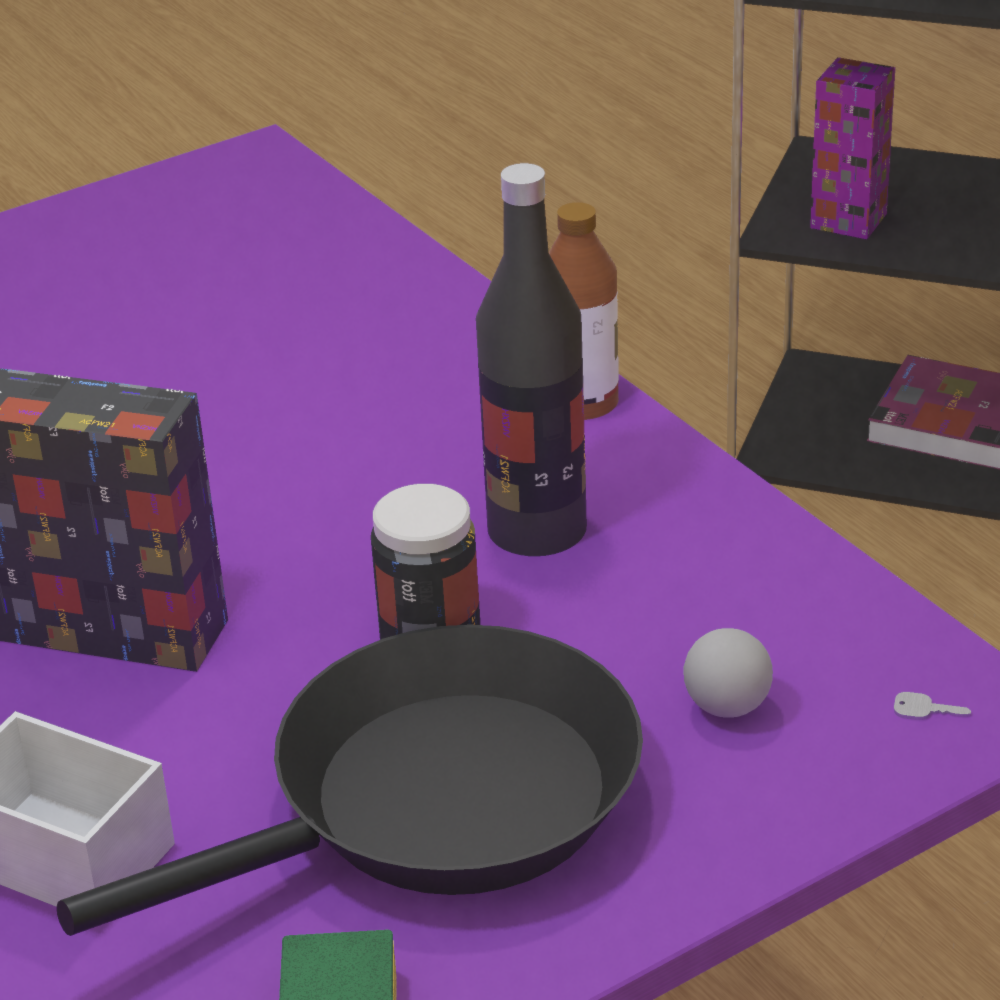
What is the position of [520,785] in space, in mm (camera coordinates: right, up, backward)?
(14, -188, -1557)

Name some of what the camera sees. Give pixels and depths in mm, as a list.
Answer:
- bottle (531, 384): 1679 mm
- key (923, 707): 1605 mm

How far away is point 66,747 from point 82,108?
2503mm

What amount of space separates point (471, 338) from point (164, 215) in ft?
1.246

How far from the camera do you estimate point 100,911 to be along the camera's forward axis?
1.391m

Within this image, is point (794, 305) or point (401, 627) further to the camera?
point (794, 305)

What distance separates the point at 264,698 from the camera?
1647mm

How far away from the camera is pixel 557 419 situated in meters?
1.702

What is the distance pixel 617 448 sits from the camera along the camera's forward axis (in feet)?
6.169

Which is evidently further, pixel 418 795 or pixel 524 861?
pixel 418 795

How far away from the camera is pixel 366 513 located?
1.822 meters

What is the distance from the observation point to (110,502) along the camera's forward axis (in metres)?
1.603

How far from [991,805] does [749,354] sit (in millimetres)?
1654

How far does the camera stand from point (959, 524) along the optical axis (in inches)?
111.47

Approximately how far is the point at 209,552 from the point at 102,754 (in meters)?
0.207

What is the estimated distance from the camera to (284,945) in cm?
140.6

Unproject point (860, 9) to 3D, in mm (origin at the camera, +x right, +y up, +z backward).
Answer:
(386, 525, -2524)

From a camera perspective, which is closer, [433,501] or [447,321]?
[433,501]
